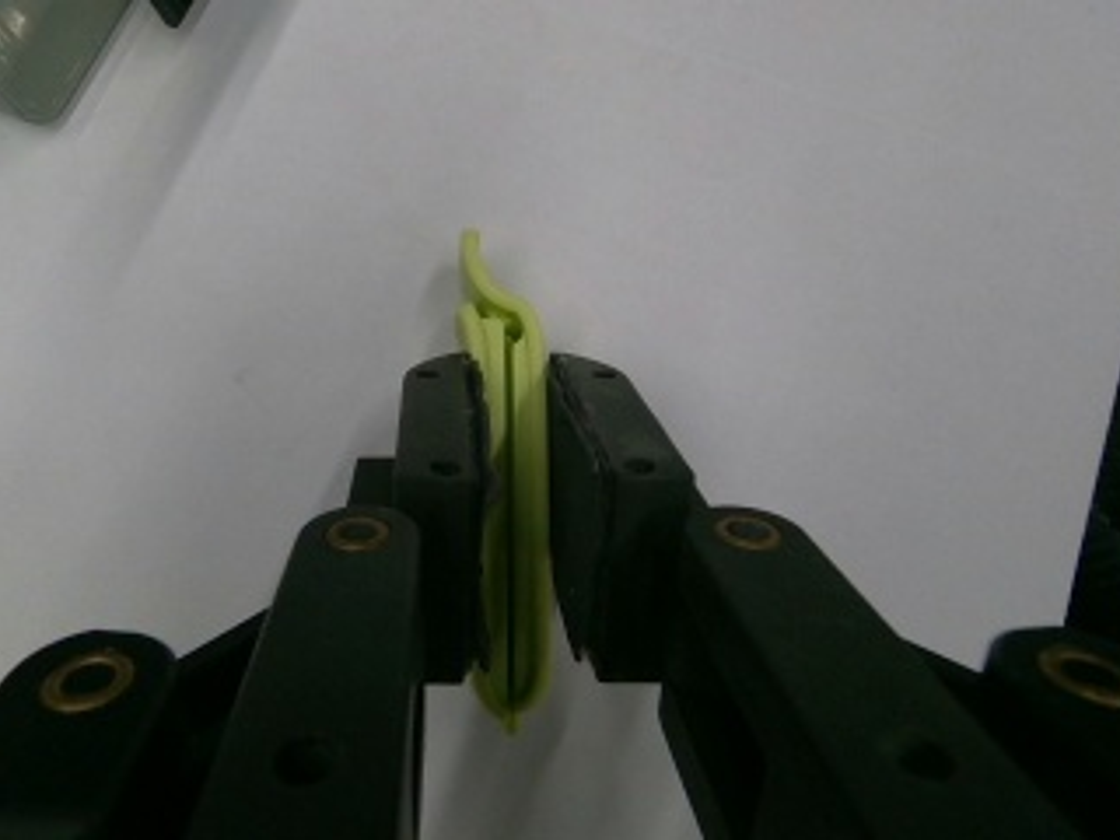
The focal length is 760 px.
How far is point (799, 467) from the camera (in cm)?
11.0
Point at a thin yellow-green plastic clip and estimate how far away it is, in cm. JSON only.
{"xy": [512, 474], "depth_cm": 9.1}
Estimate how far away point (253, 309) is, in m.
0.115
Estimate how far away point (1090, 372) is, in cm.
11.4
